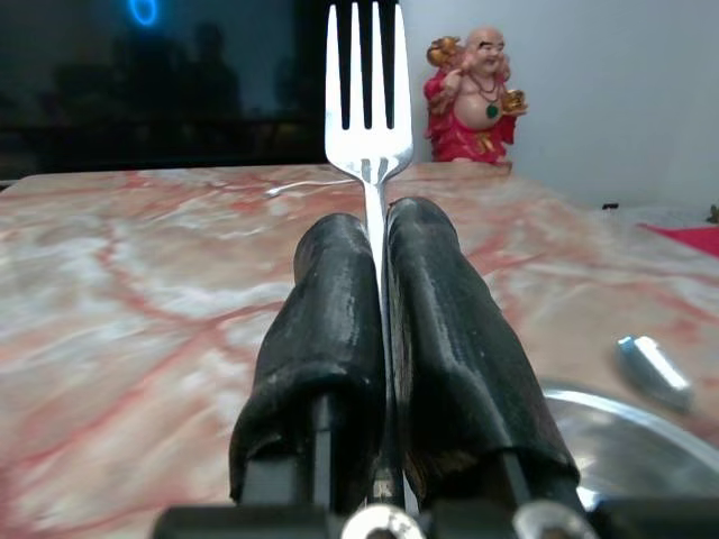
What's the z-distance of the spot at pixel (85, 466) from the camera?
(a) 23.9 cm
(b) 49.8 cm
(a) 23.9 cm
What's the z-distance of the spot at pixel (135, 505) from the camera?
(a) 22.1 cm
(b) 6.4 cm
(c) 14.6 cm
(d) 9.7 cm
(a) 22.1 cm
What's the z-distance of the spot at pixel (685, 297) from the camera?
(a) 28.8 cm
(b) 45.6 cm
(b) 45.6 cm
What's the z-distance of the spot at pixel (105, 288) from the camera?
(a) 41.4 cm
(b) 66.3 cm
(a) 41.4 cm
